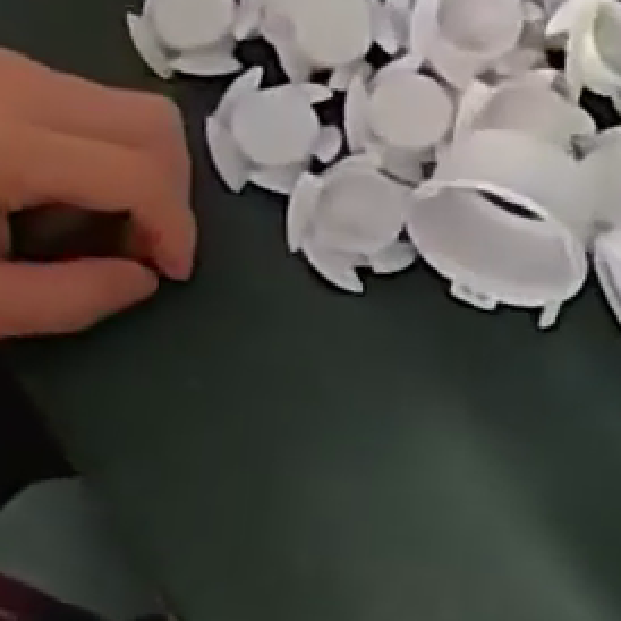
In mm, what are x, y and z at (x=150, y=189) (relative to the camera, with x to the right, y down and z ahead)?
(-45, -35, 399)

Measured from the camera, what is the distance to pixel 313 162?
43.0 centimetres

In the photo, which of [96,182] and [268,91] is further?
[268,91]

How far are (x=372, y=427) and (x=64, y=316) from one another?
0.095m

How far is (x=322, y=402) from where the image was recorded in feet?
1.382

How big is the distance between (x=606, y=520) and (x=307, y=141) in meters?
0.144

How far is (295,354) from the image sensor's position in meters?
0.424

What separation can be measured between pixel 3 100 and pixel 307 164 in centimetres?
9.3

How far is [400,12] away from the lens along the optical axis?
17.88 inches

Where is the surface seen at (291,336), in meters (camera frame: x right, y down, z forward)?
(-0.006, 0.007, 0.425)

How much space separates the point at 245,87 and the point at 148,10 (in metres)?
0.042

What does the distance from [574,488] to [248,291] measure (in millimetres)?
112

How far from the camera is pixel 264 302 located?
42.6cm

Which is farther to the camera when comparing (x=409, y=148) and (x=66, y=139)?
(x=409, y=148)

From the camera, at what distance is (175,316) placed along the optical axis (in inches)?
16.83

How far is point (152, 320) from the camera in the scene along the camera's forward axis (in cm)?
42.7

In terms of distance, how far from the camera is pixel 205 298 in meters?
0.427

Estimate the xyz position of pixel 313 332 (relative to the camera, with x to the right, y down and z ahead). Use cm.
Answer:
(0.1, 0.6, 42.5)

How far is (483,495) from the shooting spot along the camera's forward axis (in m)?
0.409

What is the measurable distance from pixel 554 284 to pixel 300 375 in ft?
0.266

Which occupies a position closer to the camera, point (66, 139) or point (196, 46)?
point (66, 139)
